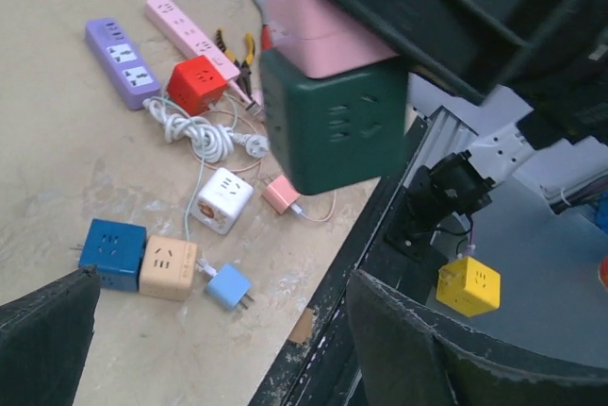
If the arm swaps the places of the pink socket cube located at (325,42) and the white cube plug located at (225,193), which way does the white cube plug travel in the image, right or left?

Right

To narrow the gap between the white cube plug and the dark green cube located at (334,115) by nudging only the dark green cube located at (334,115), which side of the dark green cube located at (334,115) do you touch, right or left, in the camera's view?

Right

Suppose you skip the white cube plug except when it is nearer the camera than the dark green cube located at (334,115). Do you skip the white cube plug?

Yes

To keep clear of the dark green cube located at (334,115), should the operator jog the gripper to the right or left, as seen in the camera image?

Left

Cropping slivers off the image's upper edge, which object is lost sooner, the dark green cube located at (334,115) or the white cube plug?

The dark green cube

